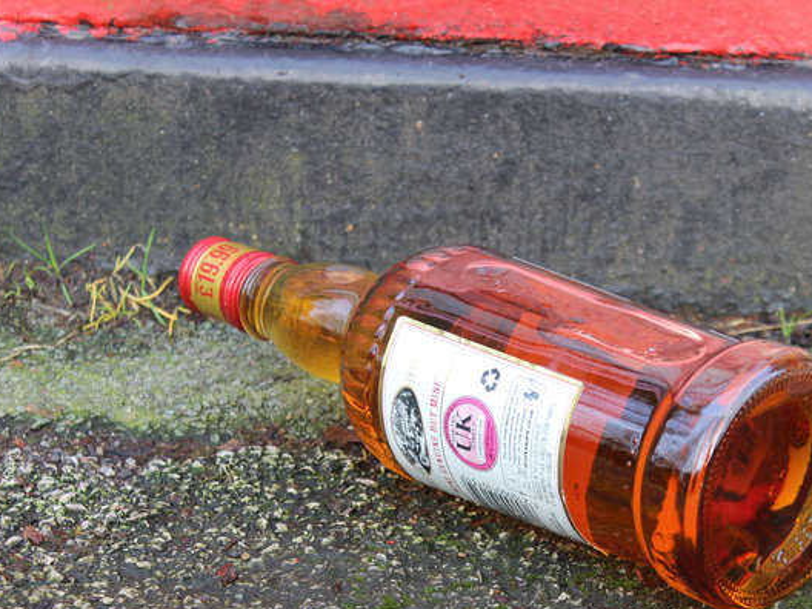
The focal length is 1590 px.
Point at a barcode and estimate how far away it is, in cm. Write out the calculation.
Location: (503, 502)
Opposite edges: (460, 479), (542, 522)
Span in pixels = √((542 - 460)² + (522 - 479)²) = 93 px
Physical span ≈ 3.2 cm
Depth = focal length × physical span / span in pixels = 1590 × 3.2 / 93 = 54.7 cm
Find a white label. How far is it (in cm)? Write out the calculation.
Location: (477, 422)
Opposite edges: (386, 346), (583, 540)
Span in pixels = √((583 - 386)² + (540 - 346)²) = 276 px
Physical span ≈ 9.4 cm
Depth = focal length × physical span / span in pixels = 1590 × 9.4 / 276 = 54.2 cm
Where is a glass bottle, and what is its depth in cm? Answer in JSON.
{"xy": [571, 409], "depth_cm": 52.3}
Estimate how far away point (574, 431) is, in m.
0.523
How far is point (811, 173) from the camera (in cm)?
66.8
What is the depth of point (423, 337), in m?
0.553
